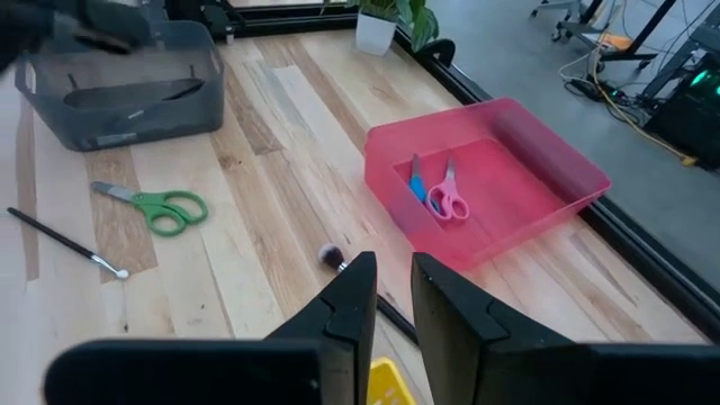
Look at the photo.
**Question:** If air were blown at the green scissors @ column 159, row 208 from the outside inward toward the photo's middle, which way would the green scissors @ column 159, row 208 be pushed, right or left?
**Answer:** right

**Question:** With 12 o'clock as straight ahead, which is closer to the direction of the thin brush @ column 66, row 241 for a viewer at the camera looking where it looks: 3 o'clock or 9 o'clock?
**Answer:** 9 o'clock

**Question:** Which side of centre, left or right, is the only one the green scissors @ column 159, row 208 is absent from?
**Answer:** right

